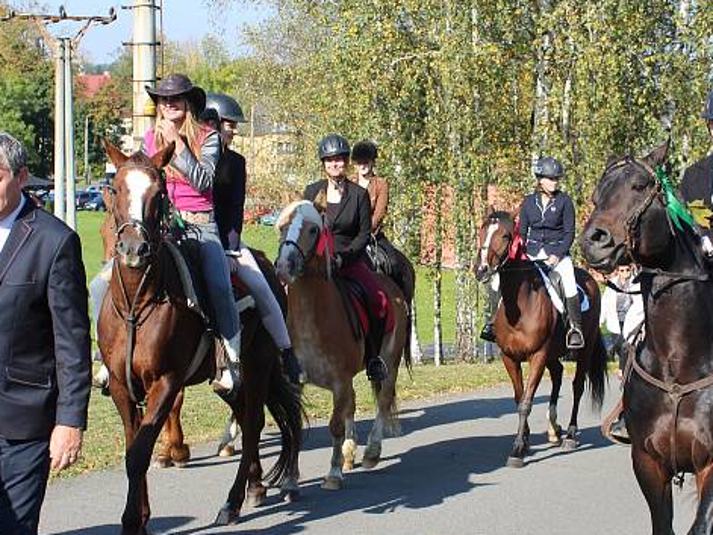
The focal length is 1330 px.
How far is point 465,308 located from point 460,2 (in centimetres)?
657

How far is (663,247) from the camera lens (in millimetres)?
6671

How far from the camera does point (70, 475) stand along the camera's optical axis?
455 inches

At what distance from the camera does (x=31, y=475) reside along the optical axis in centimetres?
583

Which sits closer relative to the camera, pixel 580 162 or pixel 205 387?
pixel 205 387

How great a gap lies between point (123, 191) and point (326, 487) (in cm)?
402

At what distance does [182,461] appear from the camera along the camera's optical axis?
12.2 metres

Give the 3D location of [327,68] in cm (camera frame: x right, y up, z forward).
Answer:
(-58, 403, 2714)

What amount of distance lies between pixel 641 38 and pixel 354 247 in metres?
14.2

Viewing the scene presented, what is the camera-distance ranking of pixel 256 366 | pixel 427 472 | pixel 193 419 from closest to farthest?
pixel 256 366, pixel 427 472, pixel 193 419

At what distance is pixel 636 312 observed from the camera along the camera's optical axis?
7.84 metres

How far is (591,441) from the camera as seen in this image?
14.5m

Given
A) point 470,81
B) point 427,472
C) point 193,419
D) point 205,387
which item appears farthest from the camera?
point 470,81

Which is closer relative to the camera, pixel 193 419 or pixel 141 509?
pixel 141 509

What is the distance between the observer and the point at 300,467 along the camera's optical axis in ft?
40.3

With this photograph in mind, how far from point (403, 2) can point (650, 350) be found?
19254 millimetres

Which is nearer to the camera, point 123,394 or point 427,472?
point 123,394

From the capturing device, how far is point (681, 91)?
25.3 m

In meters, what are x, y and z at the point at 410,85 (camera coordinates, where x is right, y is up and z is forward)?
(1.05, 3.49, 25.54)

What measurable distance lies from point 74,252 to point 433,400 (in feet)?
40.4

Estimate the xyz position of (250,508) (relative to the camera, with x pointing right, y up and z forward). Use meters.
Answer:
(-0.83, -1.88, 10.36)

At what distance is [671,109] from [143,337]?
18991 millimetres

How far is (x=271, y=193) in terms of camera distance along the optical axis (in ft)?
125
